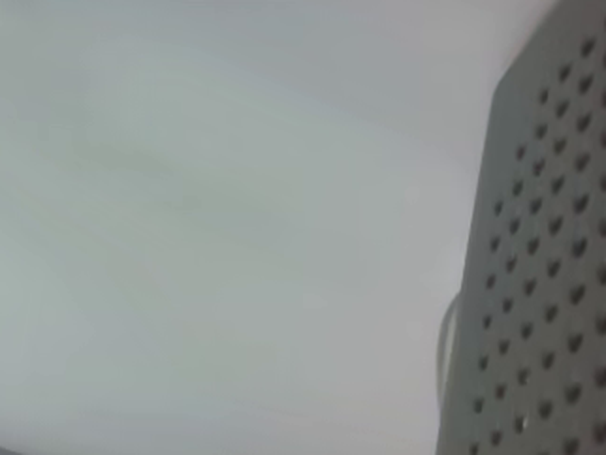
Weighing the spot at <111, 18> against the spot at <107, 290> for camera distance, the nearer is the spot at <111, 18>.
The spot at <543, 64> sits 287 mm from the camera.
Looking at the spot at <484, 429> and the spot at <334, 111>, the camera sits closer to the spot at <484, 429>.
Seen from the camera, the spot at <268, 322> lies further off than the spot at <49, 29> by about 158 mm.
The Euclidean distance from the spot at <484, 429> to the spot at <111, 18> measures 171 mm.
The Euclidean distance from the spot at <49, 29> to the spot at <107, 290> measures 185 mm.
